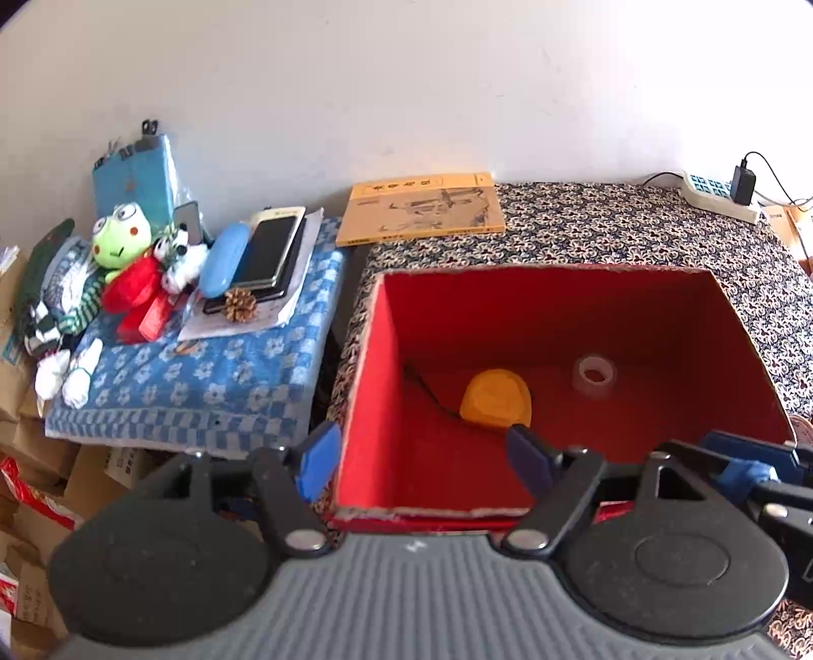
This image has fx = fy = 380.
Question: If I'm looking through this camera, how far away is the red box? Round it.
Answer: roughly 24 cm

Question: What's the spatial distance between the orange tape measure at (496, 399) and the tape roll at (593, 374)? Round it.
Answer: roughly 11 cm

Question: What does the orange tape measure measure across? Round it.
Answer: roughly 6 cm

